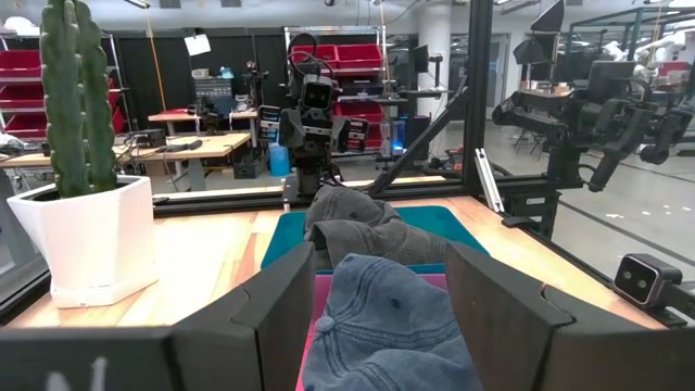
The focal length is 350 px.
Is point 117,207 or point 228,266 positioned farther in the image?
point 228,266

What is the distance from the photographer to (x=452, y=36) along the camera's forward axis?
4.317 m

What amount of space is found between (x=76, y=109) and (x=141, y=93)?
14.207ft

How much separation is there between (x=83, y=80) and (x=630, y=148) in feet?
2.711

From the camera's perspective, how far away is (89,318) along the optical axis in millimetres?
417

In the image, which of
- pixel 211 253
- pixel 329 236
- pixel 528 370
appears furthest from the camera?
pixel 211 253

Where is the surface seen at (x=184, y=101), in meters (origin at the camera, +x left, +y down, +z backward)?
(1.982, -1.160, -4.165)

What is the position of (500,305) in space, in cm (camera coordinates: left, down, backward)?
(-3.2, 2.3, -7.4)

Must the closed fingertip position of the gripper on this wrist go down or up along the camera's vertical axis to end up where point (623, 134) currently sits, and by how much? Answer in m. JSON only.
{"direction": "up", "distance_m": 0.133}

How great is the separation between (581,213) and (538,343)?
10.924ft

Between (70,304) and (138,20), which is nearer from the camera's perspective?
(70,304)

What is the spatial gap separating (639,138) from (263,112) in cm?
63.9

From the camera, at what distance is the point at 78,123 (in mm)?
405

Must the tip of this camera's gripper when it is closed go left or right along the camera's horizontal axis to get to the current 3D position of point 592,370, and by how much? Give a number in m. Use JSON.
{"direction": "right", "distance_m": 0.025}

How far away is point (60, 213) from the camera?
1.294ft

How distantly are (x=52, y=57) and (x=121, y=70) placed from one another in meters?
4.432

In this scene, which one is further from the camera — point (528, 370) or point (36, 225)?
point (36, 225)

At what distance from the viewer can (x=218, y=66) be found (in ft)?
13.430

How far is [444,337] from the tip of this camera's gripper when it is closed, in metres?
0.182

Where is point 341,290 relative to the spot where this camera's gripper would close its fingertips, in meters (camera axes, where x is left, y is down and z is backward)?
(0.018, 0.062, -0.203)

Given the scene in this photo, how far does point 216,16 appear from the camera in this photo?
4.005 m

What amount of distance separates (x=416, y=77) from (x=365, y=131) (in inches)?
165.10

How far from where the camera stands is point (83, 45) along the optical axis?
0.395 meters

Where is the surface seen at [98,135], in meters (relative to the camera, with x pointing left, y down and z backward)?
(0.310, -0.078, -0.428)

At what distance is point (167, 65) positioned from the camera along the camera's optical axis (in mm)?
4073

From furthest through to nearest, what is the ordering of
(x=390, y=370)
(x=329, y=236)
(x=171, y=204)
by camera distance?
1. (x=171, y=204)
2. (x=329, y=236)
3. (x=390, y=370)

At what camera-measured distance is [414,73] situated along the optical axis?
175.80 inches
